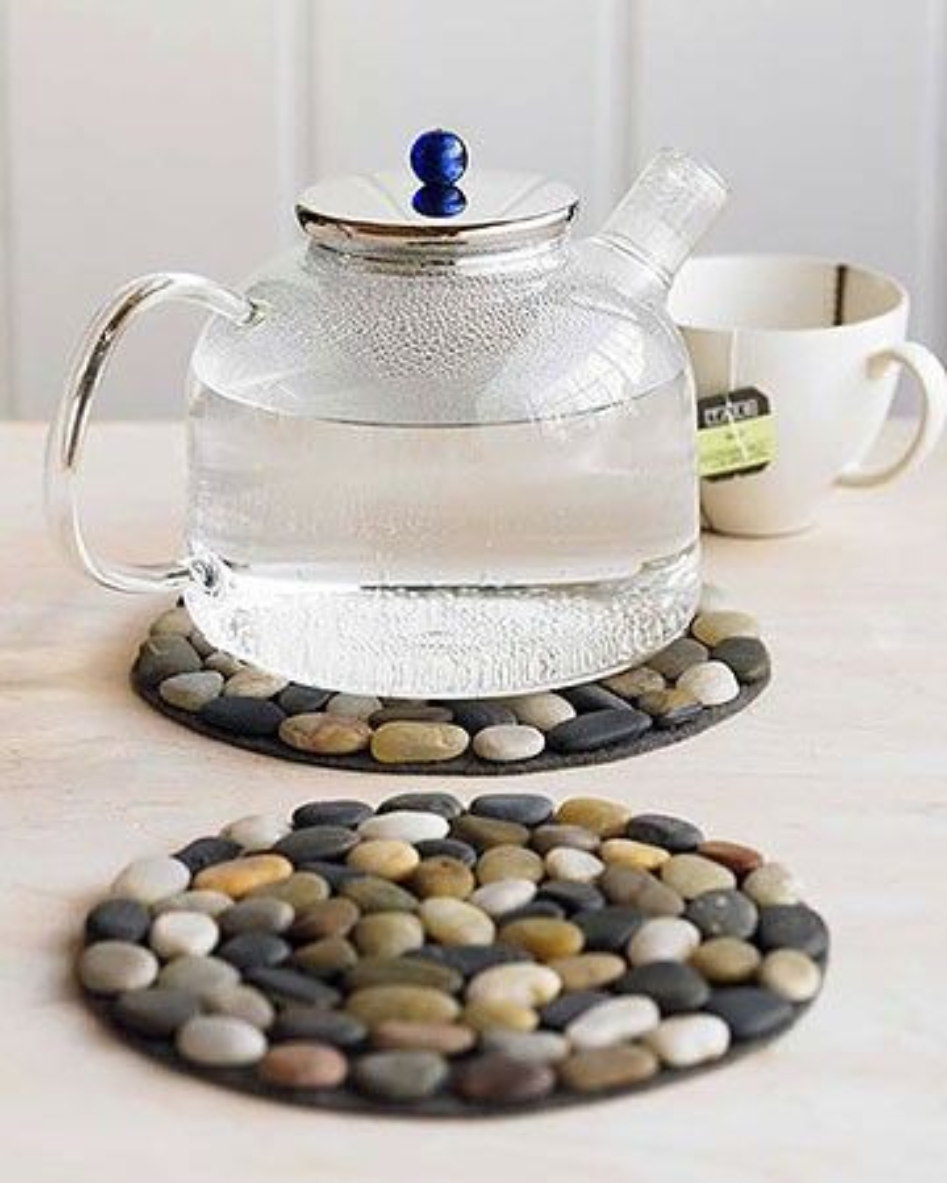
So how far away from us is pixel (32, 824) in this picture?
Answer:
1279 millimetres, roughly.
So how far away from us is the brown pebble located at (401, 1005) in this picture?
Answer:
1135 millimetres, roughly.
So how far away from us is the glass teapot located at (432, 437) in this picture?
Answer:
1355 millimetres, roughly.
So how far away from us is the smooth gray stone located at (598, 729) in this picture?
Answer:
1331 millimetres, roughly.
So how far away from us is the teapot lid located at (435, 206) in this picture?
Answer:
1345 millimetres, roughly.
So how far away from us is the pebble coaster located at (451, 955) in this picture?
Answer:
1163 millimetres, roughly.
